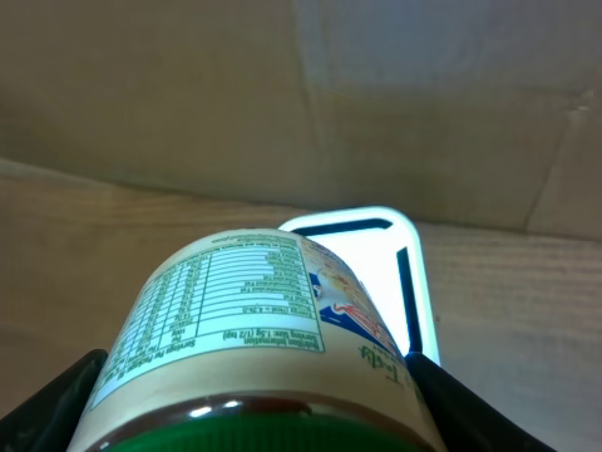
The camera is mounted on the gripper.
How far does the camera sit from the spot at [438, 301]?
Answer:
29.6 centimeters
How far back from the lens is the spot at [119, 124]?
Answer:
37.0 centimeters
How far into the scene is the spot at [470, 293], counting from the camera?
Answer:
29.6 centimeters
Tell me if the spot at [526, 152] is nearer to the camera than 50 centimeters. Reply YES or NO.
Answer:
YES
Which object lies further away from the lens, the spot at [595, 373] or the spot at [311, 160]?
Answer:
the spot at [311, 160]
